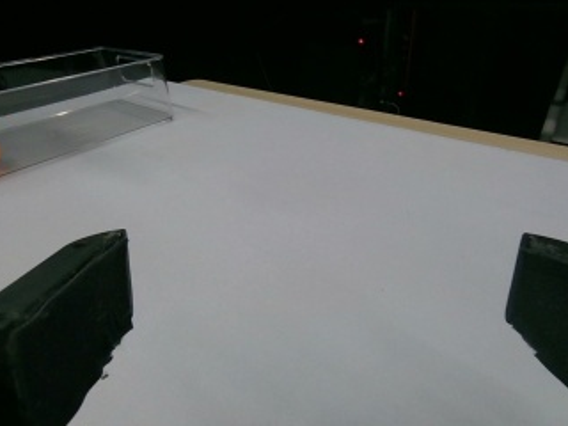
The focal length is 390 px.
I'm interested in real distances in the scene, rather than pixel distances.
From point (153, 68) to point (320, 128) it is 207 mm.
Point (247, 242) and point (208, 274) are 39 mm apart.
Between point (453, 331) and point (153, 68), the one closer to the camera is point (453, 331).
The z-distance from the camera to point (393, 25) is 1466 mm.
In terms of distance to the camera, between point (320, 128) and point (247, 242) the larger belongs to point (320, 128).
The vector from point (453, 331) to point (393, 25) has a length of 1523 mm.
